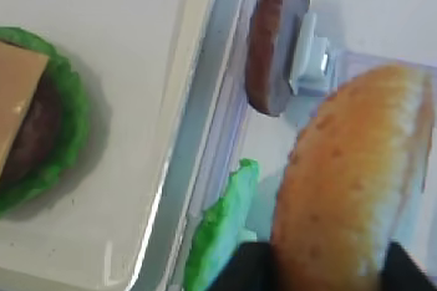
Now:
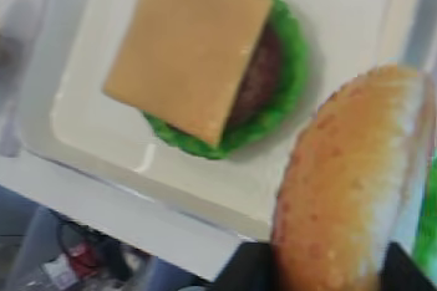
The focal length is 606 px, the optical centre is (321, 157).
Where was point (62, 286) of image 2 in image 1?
out of view
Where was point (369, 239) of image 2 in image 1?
moved
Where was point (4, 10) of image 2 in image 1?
out of view
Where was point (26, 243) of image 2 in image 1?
out of view
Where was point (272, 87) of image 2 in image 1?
[51, 141]
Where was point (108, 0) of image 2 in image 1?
out of view
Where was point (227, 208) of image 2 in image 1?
[11, 271]
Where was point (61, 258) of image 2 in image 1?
out of view
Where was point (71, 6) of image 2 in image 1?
out of view
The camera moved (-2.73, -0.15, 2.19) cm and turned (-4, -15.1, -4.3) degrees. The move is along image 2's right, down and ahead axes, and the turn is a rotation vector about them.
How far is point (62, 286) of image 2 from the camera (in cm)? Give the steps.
Match in image 1: out of view, so can't triangulate
Estimated depth ≈ 108.7 cm
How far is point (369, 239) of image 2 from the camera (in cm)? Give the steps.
Match in image 1: it moved, so can't triangulate
Estimated depth ≈ 10.4 cm
